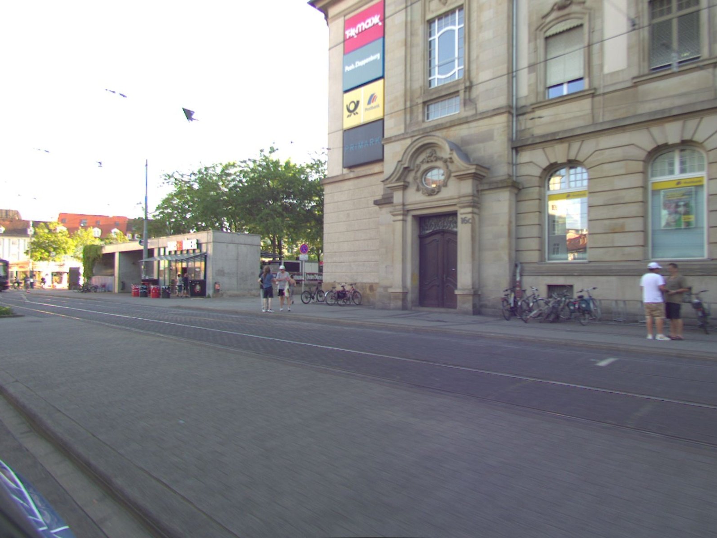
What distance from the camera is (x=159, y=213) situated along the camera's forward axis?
51665 mm

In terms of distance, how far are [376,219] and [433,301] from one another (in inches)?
231

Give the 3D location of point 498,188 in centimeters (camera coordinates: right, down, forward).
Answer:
(525, -294, 1647)

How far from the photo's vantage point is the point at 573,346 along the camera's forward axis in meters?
9.20

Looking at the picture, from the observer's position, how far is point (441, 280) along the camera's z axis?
1878 centimetres

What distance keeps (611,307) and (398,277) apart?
325 inches

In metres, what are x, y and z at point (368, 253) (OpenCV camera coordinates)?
(0.51, -0.80, 23.17)

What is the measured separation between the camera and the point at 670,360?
775 centimetres

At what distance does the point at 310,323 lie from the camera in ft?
48.1

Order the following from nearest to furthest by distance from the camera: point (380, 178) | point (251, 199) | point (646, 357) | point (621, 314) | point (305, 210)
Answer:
point (646, 357), point (621, 314), point (380, 178), point (251, 199), point (305, 210)

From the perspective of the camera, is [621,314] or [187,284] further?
[187,284]

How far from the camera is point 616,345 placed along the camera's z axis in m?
8.67

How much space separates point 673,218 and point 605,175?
2.44m

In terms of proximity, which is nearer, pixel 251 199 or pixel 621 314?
pixel 621 314

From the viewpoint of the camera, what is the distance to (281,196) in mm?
43438

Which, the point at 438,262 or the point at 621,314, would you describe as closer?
the point at 621,314

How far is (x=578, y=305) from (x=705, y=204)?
5060mm

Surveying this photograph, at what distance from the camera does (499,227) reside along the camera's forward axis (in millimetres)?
16560

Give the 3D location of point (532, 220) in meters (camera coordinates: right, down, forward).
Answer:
(6.45, -1.73, 16.30)

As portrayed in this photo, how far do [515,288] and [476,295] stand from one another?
1455 mm

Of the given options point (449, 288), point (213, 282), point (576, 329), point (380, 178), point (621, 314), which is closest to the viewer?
point (576, 329)

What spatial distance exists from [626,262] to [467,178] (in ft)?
20.2

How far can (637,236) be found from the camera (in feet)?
45.6
